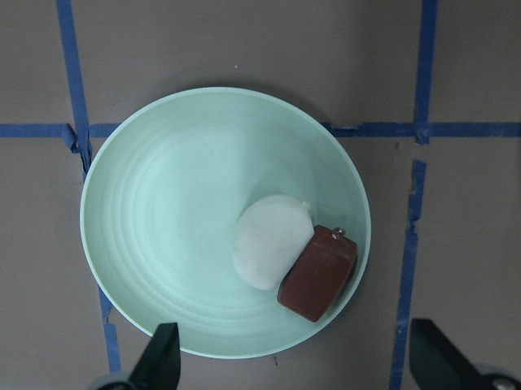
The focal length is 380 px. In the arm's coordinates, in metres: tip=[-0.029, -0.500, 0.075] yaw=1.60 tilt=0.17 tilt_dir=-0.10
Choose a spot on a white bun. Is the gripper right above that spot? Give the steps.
White bun: pixel (269, 240)
Where the gripper would land: (284, 242)
Offset right in the image ≈ -0.011 m
Offset up in the image ≈ 0.000 m
Image right, in the arm's axes = (cos(yaw), sin(yaw)) = (cos(1.60), sin(1.60)) = (-0.029, 1.000)
Image up, in the arm's axes = (-sin(yaw), cos(yaw)) = (-1.000, -0.029)
Move = offset right × image right + offset up × image up = -0.011 × (-0.029, 1.000) + 0.000 × (-1.000, -0.029) = (0.000, -0.011) m
Goal = tip + move = (-0.029, -0.500) + (0.000, -0.011) = (-0.029, -0.511) m
Length of the move = √(0.000² + (-0.011)²) = 0.011 m
Lined up (within 0.02 m)? 0.011 < 0.02, so yes
